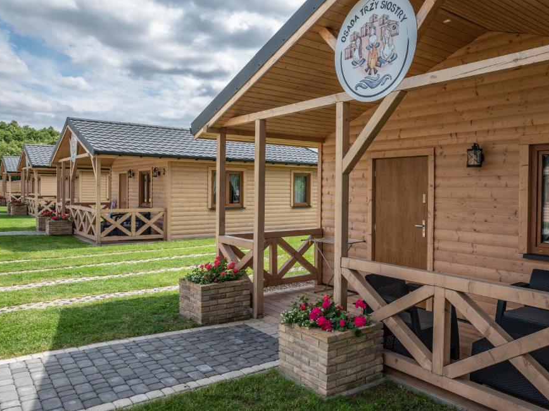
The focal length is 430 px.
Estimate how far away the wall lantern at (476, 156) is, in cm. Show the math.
Opposite edges: (475, 142), (475, 167)
Real size ≈ 30.4 cm
Size in pixels = 167 − 142 = 25 px
Distance from the camera = focal length × real size ÷ size in pixels = 430 × 30.4 ÷ 25 = 522.9 cm
